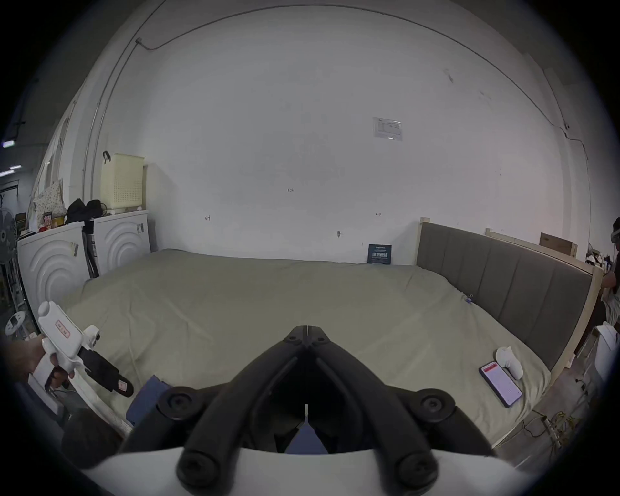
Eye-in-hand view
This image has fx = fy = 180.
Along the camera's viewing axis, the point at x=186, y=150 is 44.2 inches out.
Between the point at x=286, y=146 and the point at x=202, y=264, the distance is 37.3 inches.
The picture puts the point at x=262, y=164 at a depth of 45.3 inches.
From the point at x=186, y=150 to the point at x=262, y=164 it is 27.5 inches.
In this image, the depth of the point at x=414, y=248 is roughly 48.6 inches.
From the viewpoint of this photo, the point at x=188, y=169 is 45.8 inches away.
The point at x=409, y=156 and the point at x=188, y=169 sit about 66.1 inches from each other.
